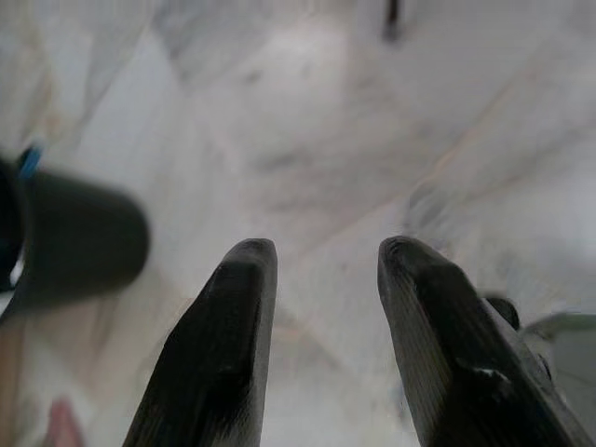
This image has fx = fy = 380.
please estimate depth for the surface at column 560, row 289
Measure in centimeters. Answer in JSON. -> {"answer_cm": 53.5}
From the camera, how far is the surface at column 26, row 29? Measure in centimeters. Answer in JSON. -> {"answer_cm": 88.8}
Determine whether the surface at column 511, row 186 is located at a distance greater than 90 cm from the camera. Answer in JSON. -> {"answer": false}
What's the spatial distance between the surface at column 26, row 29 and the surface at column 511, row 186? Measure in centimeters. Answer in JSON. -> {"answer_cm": 109.4}
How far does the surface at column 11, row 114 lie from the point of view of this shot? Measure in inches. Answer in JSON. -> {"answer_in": 36.0}
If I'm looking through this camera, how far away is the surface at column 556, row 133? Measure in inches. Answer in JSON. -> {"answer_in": 21.7}
